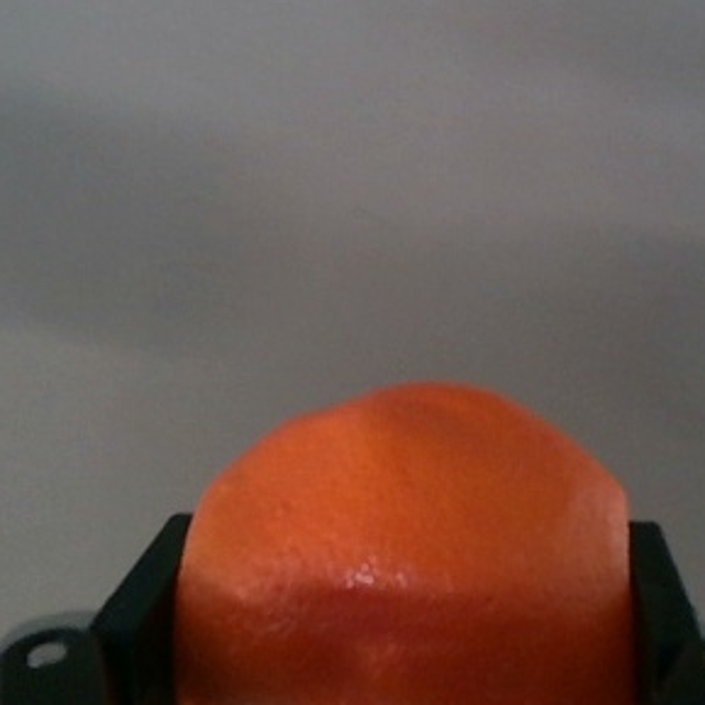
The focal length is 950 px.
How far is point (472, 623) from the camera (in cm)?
12.0
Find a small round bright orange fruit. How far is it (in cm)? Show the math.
Position in the image: (403, 613)
Endpoints: (176, 596), (628, 596)
Size in the image = 628 - 176 = 452 px
Physical size ≈ 6.2 cm
Distance from the camera = focal length · physical size / size in the image = 950 · 6.2 / 452 = 13.0 cm
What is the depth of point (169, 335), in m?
0.317
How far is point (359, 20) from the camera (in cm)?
28.0
